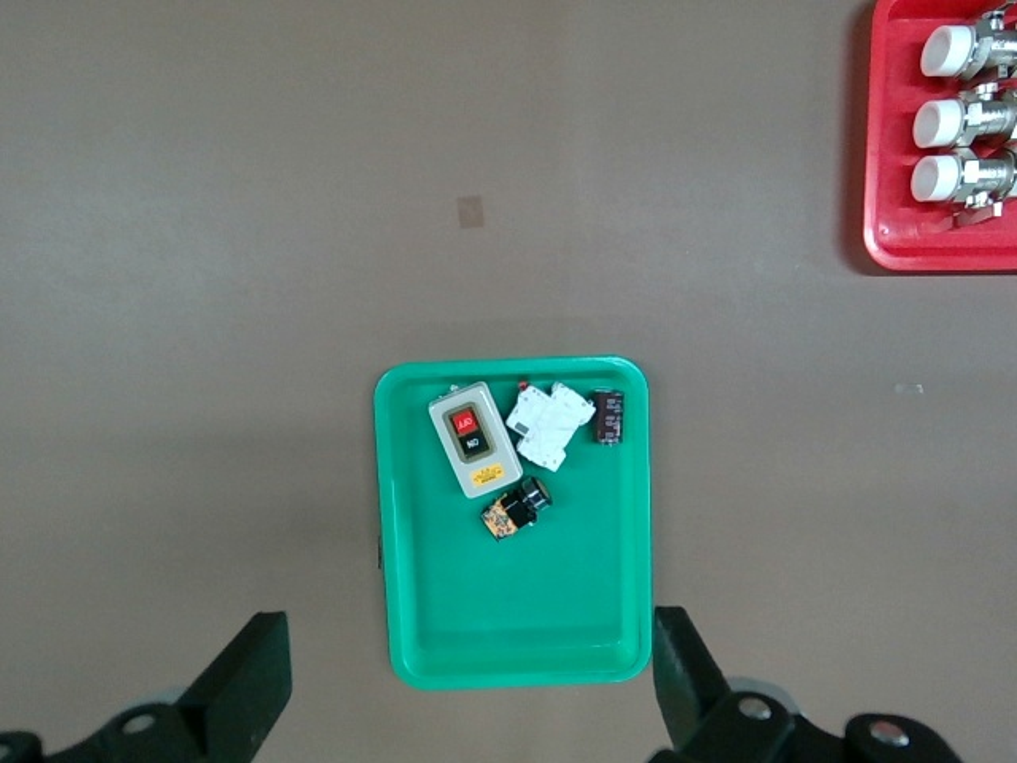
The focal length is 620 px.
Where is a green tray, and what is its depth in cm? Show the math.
Location: (549, 604)
Edge pixels: (509, 359), (522, 686)
Apparent size = sqrt((522 - 509)**2 + (686 - 359)**2) = 327 px
Physical size ~ 33.3 cm
Distance = focal length * physical size / apparent size = 620 * 33.3 / 327 = 63.1 cm
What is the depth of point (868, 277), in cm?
60.7
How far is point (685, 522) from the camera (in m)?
0.634
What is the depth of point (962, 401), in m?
0.622
